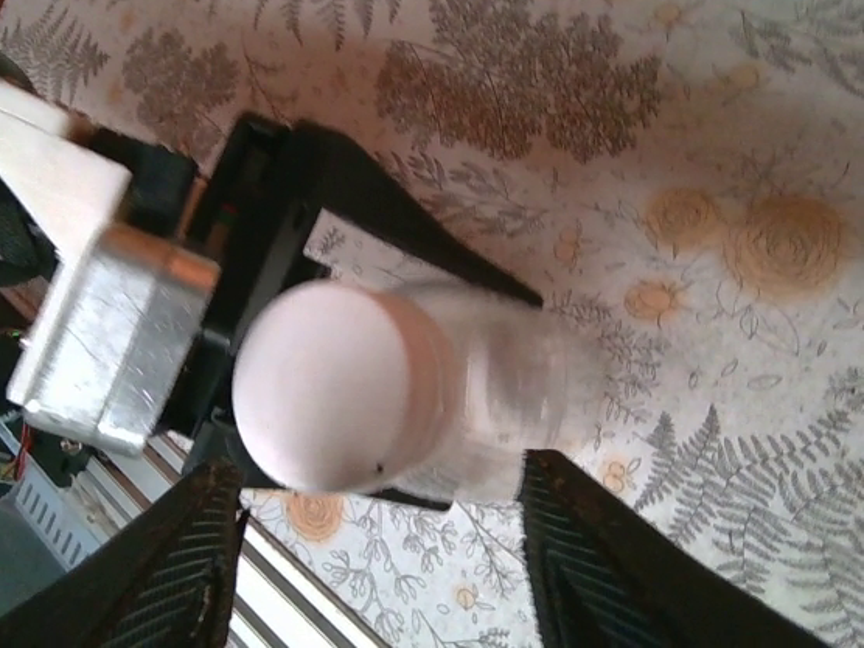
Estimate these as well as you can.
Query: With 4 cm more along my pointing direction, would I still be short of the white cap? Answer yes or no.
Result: No
